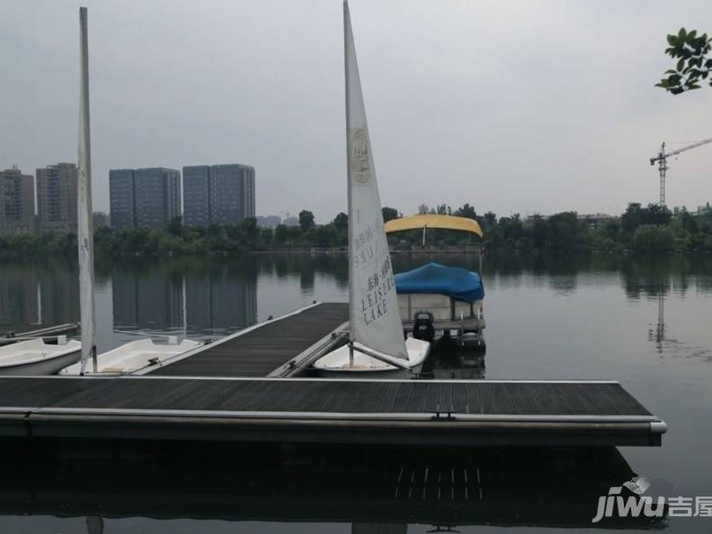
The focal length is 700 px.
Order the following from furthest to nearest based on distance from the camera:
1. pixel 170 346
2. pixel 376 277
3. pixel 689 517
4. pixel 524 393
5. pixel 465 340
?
pixel 465 340 → pixel 170 346 → pixel 376 277 → pixel 524 393 → pixel 689 517

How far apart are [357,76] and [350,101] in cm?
53

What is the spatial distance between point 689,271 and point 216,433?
196 ft

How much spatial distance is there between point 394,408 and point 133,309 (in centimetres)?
2992

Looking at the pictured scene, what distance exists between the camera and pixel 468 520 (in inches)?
356

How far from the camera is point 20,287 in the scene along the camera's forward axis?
51.7 metres

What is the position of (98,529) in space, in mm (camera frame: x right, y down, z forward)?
(-3325, 3394, 9096)

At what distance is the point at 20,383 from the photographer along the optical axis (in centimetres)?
1262

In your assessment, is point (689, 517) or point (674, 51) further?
point (689, 517)

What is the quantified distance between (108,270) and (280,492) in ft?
231

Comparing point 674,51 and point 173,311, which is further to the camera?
point 173,311

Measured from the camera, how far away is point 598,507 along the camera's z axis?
937 centimetres

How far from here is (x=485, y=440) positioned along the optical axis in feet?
32.3

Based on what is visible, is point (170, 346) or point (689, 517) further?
point (170, 346)

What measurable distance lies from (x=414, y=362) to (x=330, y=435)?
534cm

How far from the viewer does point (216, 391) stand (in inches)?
465

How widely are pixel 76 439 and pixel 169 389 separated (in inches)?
64.3

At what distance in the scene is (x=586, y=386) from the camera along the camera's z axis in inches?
462

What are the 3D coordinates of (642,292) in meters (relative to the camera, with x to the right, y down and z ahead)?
(17.06, 1.51, 41.78)

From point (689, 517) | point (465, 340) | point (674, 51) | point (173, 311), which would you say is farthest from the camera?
point (173, 311)

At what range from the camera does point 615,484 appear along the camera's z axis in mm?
10089

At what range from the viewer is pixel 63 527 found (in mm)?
9201

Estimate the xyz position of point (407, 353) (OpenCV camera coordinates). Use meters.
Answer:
(1.05, 1.78, 14.40)
